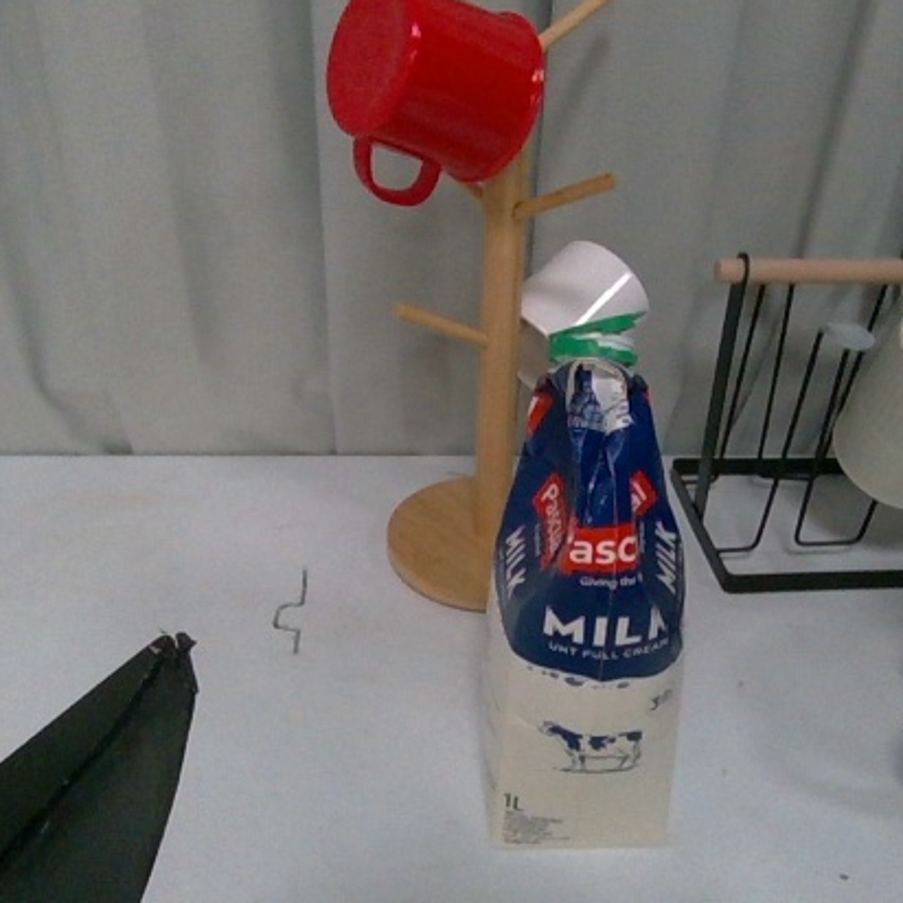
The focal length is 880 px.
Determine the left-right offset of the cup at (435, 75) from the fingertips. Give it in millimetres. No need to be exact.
17 mm to the left, roughly.

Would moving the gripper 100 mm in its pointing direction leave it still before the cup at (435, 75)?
Yes

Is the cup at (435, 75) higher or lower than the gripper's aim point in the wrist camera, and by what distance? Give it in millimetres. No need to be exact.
A correction of 29 mm up.

